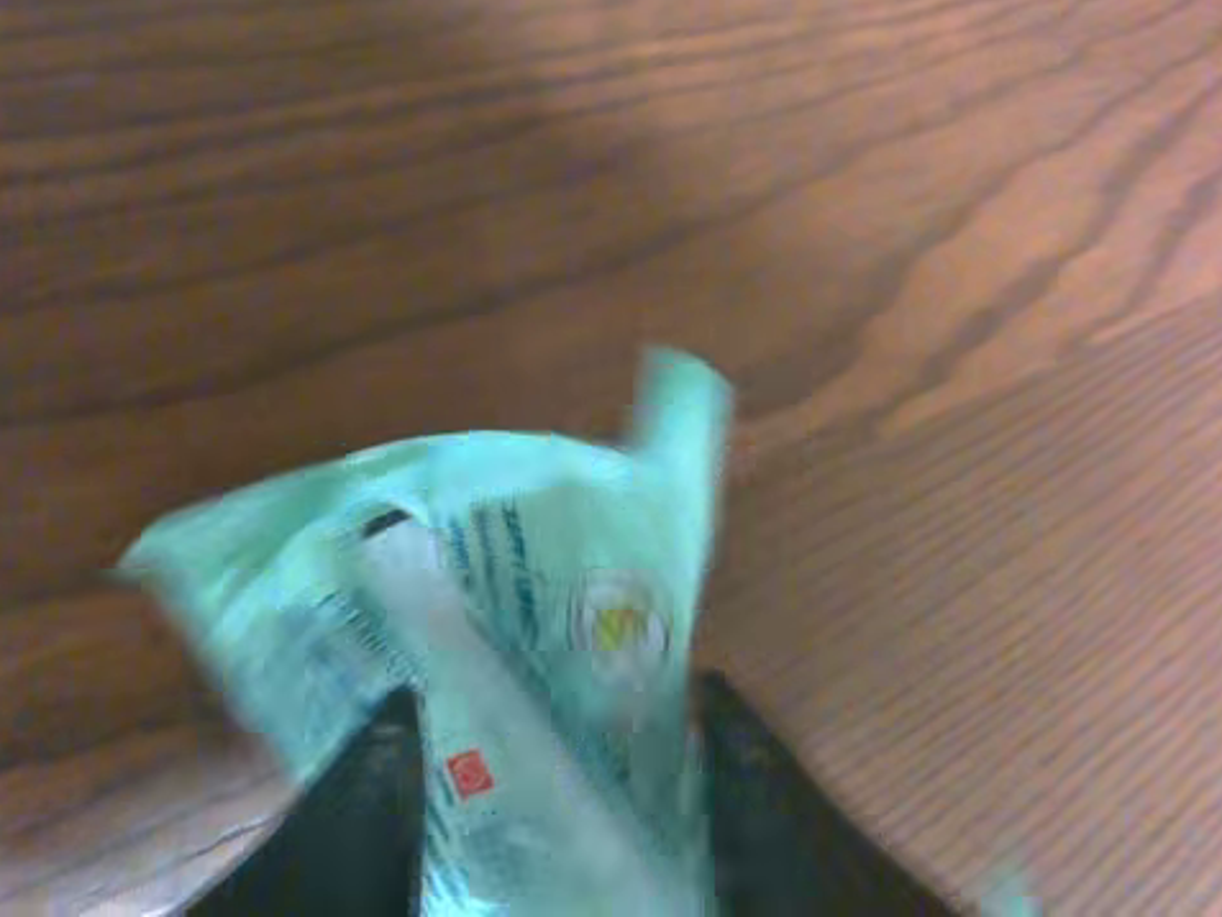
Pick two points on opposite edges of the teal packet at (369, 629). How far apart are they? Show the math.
Real size: about 8.0 cm
Edges: (179, 627), (689, 634)
Apparent size = sqrt((689 - 179)^2 + (634 - 627)^2) = 510 px
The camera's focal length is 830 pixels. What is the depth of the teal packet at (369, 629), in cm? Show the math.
Distance = focal length * real size / apparent size = 830 * 8.0 / 510 = 13.0 cm
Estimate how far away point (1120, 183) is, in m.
0.23
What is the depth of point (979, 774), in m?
0.17
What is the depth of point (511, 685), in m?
0.13
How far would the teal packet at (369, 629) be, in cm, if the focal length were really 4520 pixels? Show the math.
Distance = focal length * real size / apparent size = 4520 * 8.0 / 510 = 70.9 cm
